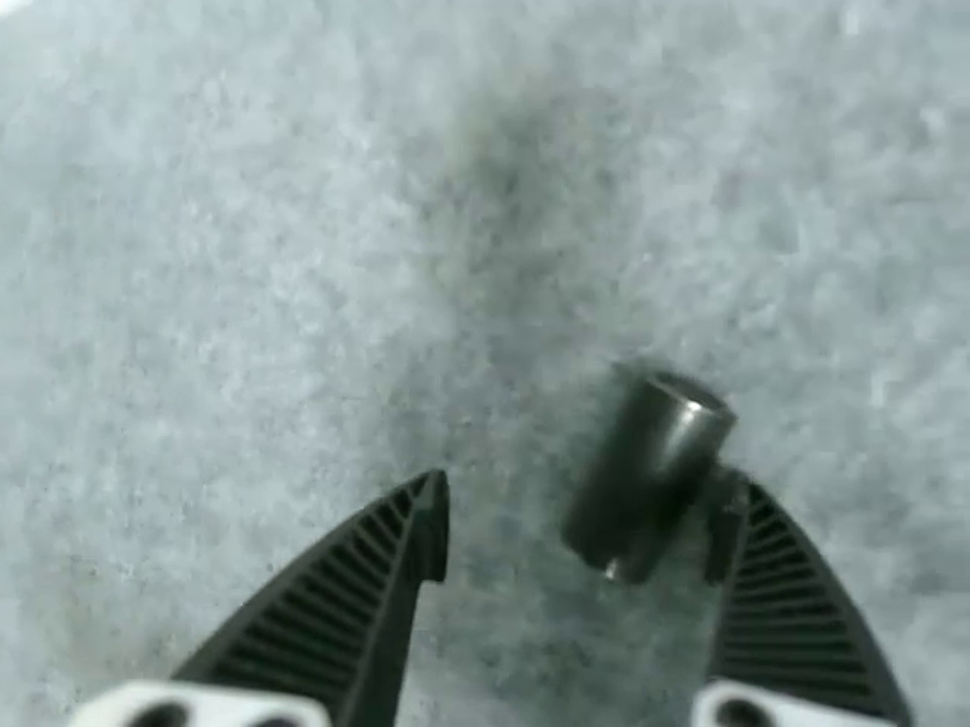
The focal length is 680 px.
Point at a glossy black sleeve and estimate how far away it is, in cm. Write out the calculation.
Position in the image: (652, 470)
Edge pixels: (599, 569), (698, 383)
Apparent span = √((698 - 599)² + (569 - 383)²) = 211 px
True span ≈ 3.6 cm
Distance from the camera = focal length · true span / apparent span = 680 · 3.6 / 211 = 11.6 cm
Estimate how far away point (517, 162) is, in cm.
14.2
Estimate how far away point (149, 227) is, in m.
0.227
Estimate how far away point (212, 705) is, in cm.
7.2
